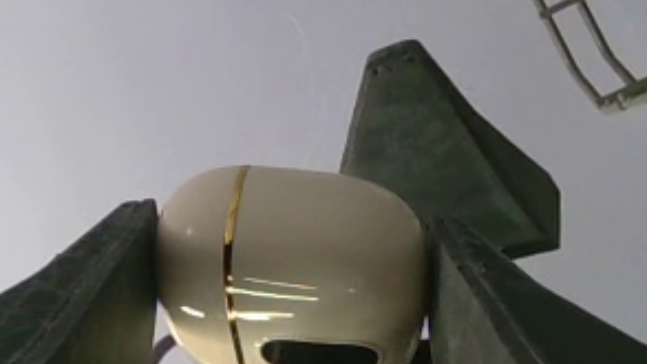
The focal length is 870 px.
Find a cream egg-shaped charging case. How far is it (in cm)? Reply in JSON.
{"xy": [292, 272], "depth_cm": 13.0}
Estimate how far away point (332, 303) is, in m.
0.129
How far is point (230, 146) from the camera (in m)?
0.865
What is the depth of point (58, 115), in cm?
88.8
